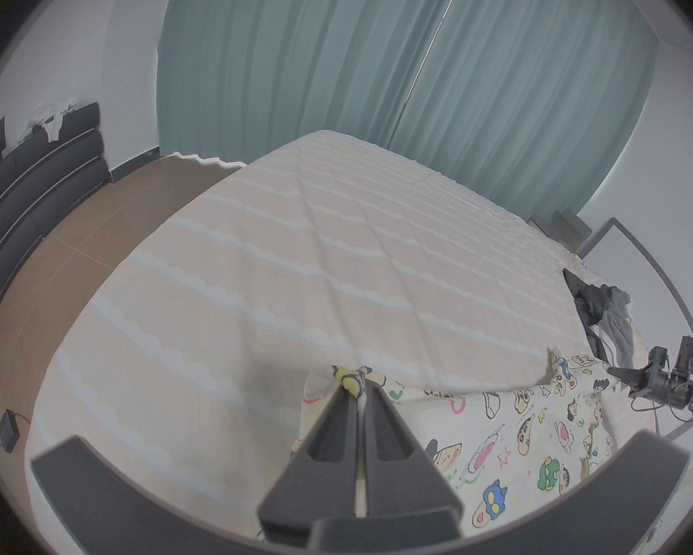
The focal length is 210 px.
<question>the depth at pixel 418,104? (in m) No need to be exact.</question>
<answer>0.85 meters</answer>
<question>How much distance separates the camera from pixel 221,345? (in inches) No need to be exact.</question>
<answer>6 inches</answer>
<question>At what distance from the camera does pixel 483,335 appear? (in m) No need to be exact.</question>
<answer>0.25 meters</answer>
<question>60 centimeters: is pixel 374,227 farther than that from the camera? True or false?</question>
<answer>False</answer>
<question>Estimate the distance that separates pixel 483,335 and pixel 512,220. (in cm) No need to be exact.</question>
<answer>92 centimeters</answer>
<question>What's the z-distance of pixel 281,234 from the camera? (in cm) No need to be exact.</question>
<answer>28 centimeters</answer>
